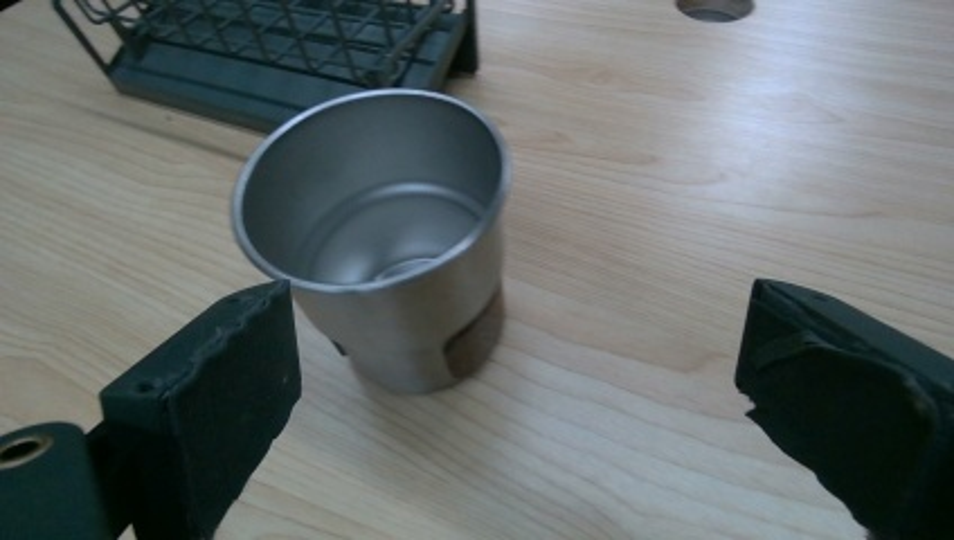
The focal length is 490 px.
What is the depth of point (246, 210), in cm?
14.0
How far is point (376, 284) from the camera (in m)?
0.116
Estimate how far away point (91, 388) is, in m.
0.201
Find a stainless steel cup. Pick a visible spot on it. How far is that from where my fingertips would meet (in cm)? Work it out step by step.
Where the fingertips would meet: pixel (514, 298), depth ~ 11.2 cm
Stainless steel cup: pixel (372, 185), depth ~ 18.1 cm
Forward = object depth - fingertip depth = 18.1 - 11.2 = 6.9 cm
Right of the fingertips ~ -4.7 cm
Down from the fingertips ~ -3.8 cm
Straight-line distance = sqrt(forward**2 + right**2 + down**2) = sqrt(6.9**2 + (-4.7)**2 + (-3.8)**2) = 9.2 cm
